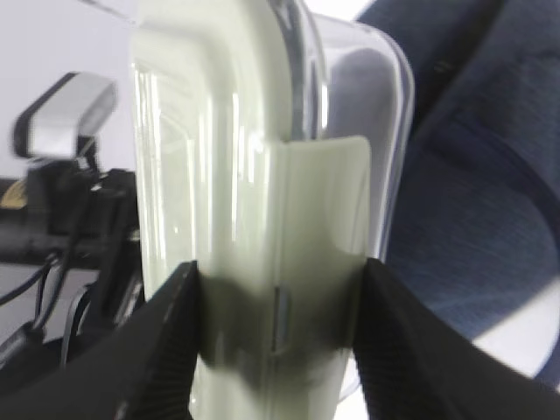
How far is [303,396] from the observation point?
0.375 feet

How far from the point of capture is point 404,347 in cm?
7.6

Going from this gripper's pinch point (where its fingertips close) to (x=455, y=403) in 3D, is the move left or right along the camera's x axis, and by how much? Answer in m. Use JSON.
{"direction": "right", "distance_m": 0.025}

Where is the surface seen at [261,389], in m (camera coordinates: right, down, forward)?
(-0.005, 0.050, 0.111)

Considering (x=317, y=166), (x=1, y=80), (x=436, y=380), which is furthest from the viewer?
(x=1, y=80)

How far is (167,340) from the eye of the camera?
0.256 ft

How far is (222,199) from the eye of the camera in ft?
0.344

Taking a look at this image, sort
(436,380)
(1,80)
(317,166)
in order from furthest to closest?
(1,80) → (317,166) → (436,380)

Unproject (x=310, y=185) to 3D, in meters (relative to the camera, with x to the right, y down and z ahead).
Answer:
(0.006, -0.002, 0.094)

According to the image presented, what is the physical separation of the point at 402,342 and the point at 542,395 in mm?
23

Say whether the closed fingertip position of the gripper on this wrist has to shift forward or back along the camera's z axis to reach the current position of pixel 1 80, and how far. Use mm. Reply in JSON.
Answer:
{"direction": "forward", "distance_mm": 479}

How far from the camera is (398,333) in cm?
8.1

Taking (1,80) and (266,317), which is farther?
(1,80)

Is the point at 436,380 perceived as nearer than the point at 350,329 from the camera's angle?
Yes

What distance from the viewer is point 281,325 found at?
103mm

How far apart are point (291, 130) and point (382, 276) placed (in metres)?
0.040

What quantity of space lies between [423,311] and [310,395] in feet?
0.150

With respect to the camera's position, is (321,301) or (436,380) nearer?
(436,380)

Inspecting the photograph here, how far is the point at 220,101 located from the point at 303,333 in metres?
0.060

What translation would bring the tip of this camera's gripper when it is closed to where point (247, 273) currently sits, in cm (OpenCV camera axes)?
(-0.7, -0.7, -2.0)

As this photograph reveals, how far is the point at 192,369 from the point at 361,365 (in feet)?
0.133

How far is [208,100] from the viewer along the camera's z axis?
102mm

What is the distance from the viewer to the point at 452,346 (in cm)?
7.5

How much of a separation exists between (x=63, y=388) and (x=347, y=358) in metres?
0.076

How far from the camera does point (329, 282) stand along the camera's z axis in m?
0.105

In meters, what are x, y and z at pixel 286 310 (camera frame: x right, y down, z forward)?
(0.001, 0.027, 0.101)

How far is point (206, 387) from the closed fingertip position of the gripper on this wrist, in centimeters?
3.7
